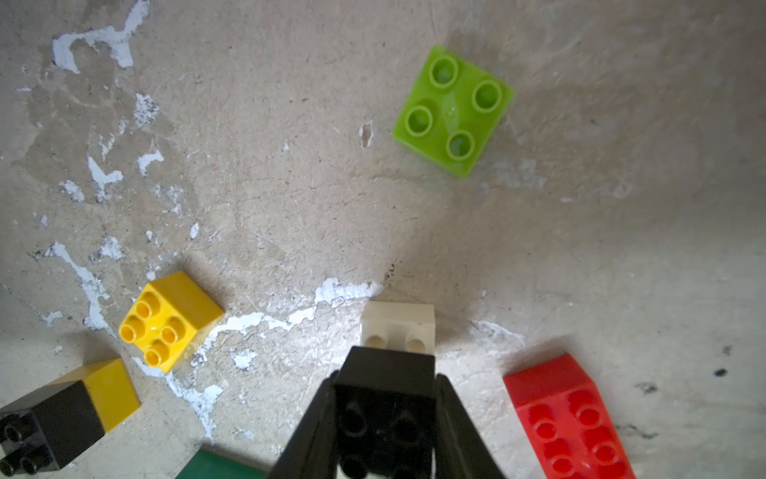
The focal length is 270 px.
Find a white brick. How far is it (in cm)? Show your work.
Position in the image: (397, 325)
Edges: (361, 325), (435, 329)
Size in pixels = √((435 − 361)² + (329 − 325)²) = 74 px
Actual size ≈ 3.1 cm
Distance = focal length × actual size / size in pixels = 270 × 3.1 / 74 = 11.3 cm
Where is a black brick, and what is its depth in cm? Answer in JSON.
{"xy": [385, 419], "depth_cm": 7.9}
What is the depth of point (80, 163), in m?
0.143
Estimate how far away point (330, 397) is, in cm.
8.2
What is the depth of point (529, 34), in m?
0.104
